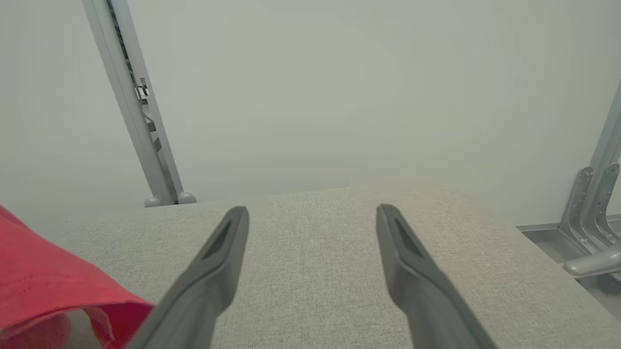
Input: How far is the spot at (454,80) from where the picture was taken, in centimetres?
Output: 64.9 centimetres
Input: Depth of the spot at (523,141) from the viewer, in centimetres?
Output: 70.8 centimetres
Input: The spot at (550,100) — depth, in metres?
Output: 0.669 metres
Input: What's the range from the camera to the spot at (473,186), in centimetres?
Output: 75.3 centimetres
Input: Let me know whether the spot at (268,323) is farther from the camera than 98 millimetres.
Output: Yes
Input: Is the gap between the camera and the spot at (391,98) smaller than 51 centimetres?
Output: No
